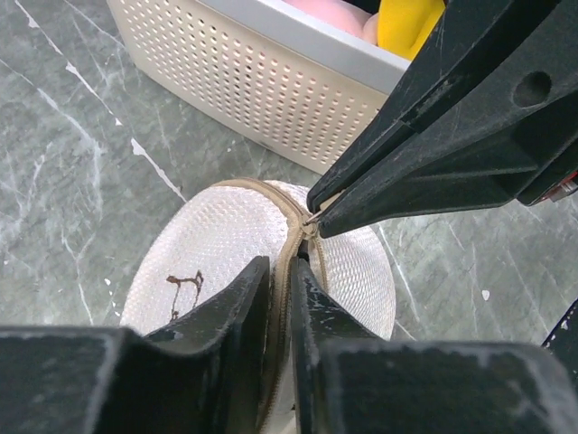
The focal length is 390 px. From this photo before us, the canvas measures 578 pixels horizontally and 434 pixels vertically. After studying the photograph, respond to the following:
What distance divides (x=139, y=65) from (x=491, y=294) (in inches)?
17.20

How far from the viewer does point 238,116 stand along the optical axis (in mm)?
376

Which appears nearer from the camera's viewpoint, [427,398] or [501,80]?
[427,398]

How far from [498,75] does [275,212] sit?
3.49 inches

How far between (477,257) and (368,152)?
0.333 meters

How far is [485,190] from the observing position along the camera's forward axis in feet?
0.491

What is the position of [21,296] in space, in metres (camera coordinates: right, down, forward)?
(-0.234, 0.069, 0.341)

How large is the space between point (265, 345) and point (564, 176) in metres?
0.118

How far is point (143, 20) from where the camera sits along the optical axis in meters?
0.329

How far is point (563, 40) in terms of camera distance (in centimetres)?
9.4

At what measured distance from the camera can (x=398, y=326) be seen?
0.374 metres

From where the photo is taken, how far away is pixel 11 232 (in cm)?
35.7

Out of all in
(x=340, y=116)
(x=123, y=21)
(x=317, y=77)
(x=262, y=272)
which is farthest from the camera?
(x=123, y=21)

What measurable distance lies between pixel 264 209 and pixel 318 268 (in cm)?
3.2

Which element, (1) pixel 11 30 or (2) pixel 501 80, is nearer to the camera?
(2) pixel 501 80

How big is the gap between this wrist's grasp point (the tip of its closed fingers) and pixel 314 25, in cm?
15.6

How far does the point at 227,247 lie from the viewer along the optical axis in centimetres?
16.8

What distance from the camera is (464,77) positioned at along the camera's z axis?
118mm

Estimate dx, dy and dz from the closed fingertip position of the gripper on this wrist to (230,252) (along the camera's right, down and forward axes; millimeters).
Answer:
(-21, -3, 17)

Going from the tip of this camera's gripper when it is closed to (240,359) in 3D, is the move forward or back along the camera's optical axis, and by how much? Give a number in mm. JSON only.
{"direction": "back", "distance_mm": 67}

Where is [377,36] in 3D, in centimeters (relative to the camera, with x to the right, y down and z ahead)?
(7.7, -15.7, 33.8)

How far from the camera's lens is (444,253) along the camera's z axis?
406mm

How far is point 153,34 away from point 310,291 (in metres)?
0.315

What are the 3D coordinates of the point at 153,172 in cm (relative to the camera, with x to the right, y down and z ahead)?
(-13.6, -4.5, 39.4)

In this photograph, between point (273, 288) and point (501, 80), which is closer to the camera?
point (501, 80)

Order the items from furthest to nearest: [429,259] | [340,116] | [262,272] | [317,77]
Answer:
1. [429,259]
2. [340,116]
3. [317,77]
4. [262,272]

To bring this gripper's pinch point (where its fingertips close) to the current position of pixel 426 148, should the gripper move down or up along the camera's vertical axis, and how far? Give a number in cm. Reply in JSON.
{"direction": "up", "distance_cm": 3.9}
